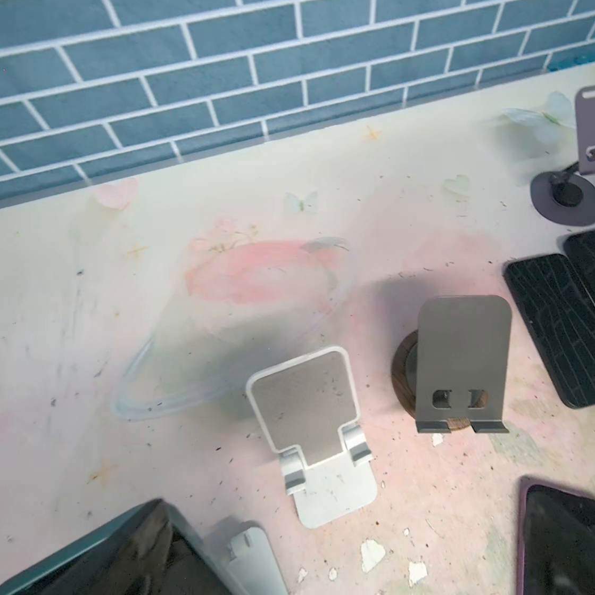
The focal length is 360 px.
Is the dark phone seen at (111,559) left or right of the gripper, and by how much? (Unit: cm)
left by 4.7 cm
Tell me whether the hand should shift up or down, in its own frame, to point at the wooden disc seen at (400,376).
down
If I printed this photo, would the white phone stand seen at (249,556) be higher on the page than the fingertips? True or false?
false
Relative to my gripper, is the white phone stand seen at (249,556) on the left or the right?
left
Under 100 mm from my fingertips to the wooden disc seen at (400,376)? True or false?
false
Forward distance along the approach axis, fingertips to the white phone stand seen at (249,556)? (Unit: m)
0.094 m
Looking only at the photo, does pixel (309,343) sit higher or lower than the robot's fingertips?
higher
